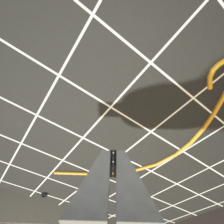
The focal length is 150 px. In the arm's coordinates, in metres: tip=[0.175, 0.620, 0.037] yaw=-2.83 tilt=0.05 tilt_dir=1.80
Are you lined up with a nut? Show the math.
Nut: at (43, 194)
Where the gripper would land: (114, 119)
Error right in the image ≈ -0.117 m
Error up in the image ≈ -0.166 m
Image right, in the arm's axes = (cos(yaw), sin(yaw)) = (cos(-2.83), sin(-2.83)) = (-0.952, -0.307)
Image up, in the arm's axes = (-sin(yaw), cos(yaw)) = (0.307, -0.952)
Move = error right · image right + error up · image up = -0.117 · (-0.952, -0.307) + (-0.166) · (0.307, -0.952) = (0.060, 0.194) m
Target = tip + move = (0.175, 0.620) + (0.060, 0.194) = (0.235, 0.814) m
Length of the move = √(0.060² + 0.194²) = 0.203 m
Lined up (within 0.02 m)? 0.203 ≥ 0.02, so no
